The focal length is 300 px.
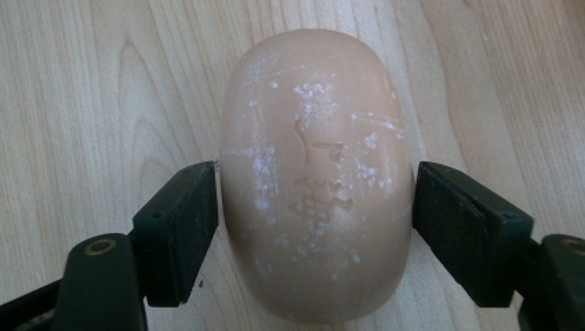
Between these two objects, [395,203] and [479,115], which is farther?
[479,115]

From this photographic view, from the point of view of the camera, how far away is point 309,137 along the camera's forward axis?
0.240 ft

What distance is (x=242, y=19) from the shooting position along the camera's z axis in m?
0.11

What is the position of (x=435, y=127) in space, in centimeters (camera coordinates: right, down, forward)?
(5.2, -1.4, 10.8)

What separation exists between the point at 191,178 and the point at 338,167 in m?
0.04

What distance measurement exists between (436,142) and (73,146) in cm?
13.3

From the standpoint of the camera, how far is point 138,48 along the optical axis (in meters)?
0.11

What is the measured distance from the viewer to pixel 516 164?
0.11 m

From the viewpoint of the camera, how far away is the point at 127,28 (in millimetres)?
113

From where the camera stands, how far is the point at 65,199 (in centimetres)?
10.9

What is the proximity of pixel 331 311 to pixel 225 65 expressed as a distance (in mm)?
89

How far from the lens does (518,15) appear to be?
0.360ft

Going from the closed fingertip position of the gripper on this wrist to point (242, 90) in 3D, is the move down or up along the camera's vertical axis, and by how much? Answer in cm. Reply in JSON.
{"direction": "up", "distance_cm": 2.9}

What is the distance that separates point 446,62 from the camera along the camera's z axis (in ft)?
0.36

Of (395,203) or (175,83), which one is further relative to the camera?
(175,83)

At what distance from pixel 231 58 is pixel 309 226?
7.2 cm

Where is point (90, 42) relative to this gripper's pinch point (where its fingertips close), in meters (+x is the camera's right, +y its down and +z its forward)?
(-0.086, -0.056, 0.001)

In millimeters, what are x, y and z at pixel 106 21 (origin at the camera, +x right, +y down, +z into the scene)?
(-70, -56, 114)

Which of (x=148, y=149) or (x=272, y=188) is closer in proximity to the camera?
(x=272, y=188)

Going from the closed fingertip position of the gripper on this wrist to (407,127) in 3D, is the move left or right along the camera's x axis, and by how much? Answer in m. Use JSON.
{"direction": "right", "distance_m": 0.033}

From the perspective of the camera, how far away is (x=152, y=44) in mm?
112

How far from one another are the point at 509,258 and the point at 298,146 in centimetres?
5.2

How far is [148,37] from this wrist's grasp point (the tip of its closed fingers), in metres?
0.09

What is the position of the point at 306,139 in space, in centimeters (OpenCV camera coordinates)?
(0.4, -0.6, 7.3)

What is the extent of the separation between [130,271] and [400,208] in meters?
0.06
